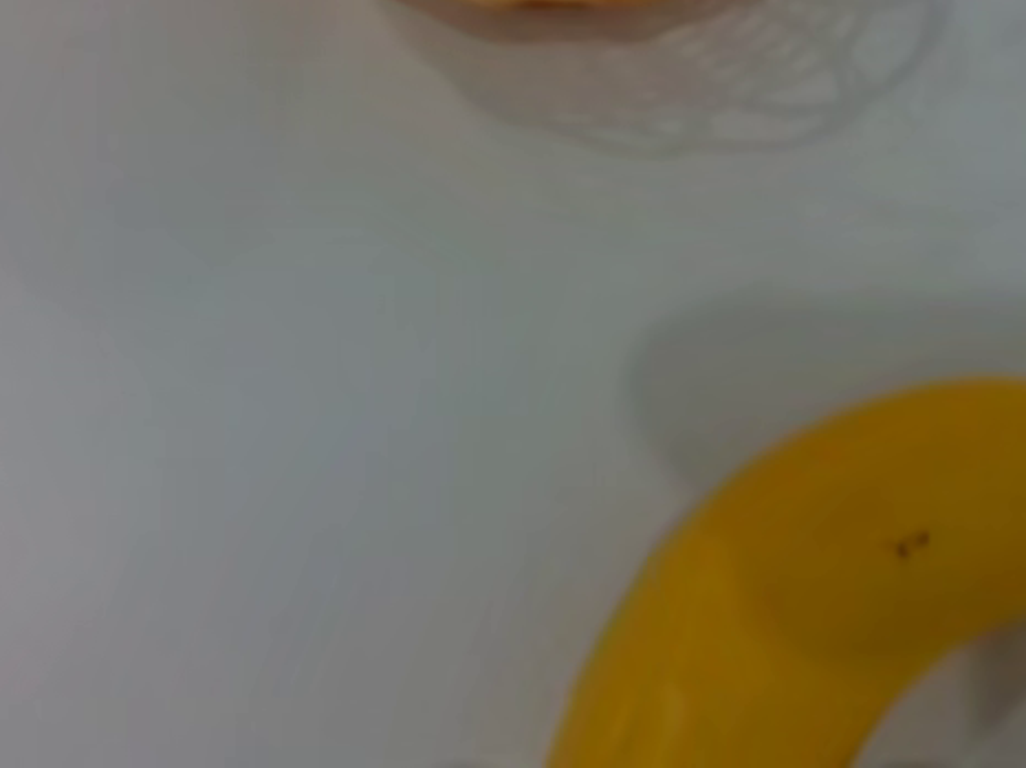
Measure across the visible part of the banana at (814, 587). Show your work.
True span: about 3.8 cm
Edge pixels: (734, 479), (897, 697)
Apparent span = sqrt((897 - 734)^2 + (697 - 479)^2) = 272 px
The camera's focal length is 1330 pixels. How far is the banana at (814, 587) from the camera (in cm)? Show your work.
Depth = focal length * true span / apparent span = 1330 * 3.8 / 272 = 18.6 cm
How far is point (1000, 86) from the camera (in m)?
0.240
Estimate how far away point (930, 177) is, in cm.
23.5
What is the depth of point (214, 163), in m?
0.254
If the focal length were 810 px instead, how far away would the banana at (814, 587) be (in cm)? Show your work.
Depth = focal length * true span / apparent span = 810 * 3.8 / 272 = 11.3 cm
